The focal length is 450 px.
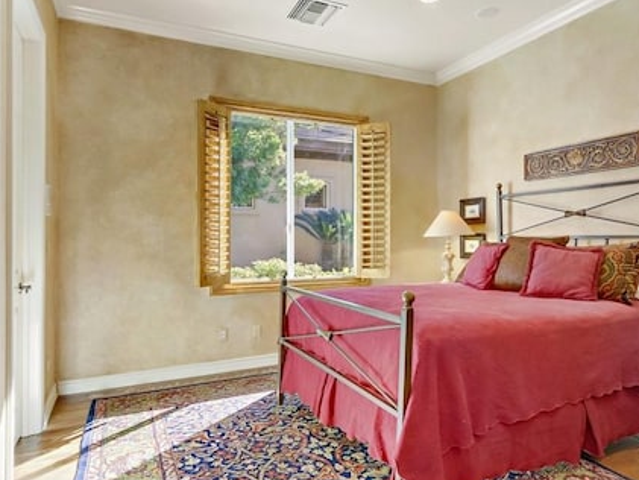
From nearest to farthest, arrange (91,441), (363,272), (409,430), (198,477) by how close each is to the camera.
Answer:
(409,430) < (198,477) < (91,441) < (363,272)

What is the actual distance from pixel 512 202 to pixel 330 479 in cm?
288

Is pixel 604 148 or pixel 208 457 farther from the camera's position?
pixel 604 148

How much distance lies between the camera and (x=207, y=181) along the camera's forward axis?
3.92 m

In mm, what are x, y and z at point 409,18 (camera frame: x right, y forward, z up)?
(737, 3623, 1800)

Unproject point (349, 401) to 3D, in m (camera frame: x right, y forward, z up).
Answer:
(0.16, 2.37, -0.84)

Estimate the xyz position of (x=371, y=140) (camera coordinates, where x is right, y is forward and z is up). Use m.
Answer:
(0.54, 4.56, 1.01)

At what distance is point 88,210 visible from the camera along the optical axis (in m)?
3.61

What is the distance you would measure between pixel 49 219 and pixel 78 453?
60.9 inches

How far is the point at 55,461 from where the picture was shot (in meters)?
2.48

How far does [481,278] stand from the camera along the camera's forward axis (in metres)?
3.32

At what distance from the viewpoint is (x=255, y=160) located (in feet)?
14.2

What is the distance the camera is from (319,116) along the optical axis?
4.40 meters

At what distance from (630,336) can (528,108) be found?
224 centimetres

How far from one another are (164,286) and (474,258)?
255 centimetres

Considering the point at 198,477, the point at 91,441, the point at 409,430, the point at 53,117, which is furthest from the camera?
the point at 53,117

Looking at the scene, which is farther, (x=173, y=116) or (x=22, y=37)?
(x=173, y=116)

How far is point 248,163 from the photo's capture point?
429 centimetres

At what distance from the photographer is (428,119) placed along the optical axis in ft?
16.1

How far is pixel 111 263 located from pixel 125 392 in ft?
3.27

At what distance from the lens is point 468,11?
348 cm

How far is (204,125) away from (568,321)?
3124mm

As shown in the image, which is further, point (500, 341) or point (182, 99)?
point (182, 99)
